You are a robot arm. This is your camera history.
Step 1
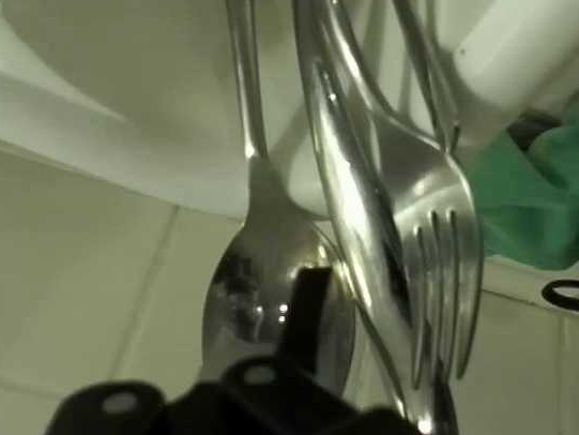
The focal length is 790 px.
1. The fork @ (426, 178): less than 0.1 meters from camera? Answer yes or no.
No
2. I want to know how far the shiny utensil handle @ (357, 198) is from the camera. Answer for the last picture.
Roughly 0.178 meters.
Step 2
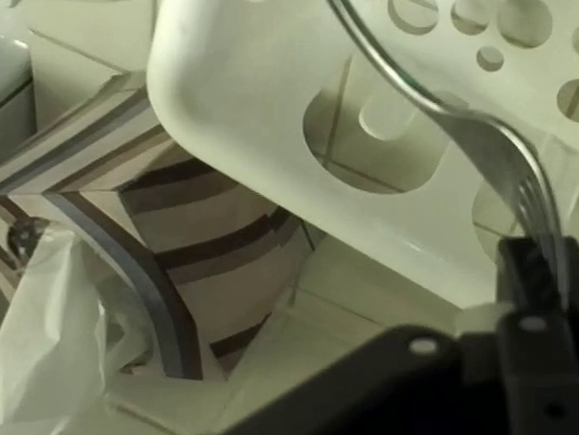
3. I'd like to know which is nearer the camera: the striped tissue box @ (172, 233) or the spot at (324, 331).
The striped tissue box @ (172, 233) is nearer the lens.
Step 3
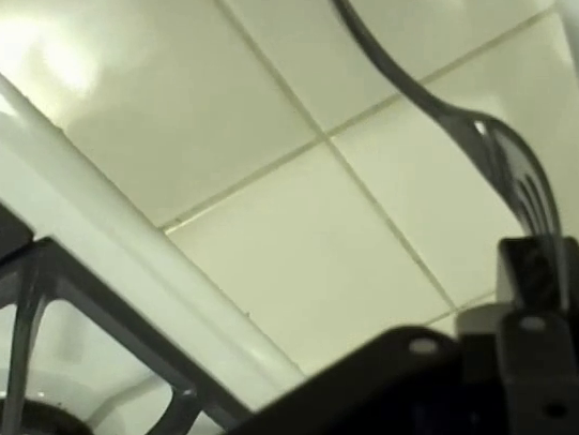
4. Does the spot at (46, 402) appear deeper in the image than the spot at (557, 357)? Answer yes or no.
Yes
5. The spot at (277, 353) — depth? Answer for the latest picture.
0.390 meters or so.
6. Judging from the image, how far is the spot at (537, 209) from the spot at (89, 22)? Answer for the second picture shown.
roughly 0.371 meters
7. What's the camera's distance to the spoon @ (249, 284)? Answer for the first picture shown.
Roughly 0.193 meters.
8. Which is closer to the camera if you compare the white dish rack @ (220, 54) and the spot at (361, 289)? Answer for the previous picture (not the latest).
Closer: the white dish rack @ (220, 54)
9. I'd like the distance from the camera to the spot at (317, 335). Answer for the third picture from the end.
Depth: 0.128 meters.
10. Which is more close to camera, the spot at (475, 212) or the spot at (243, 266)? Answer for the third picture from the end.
The nearer one is the spot at (475, 212).
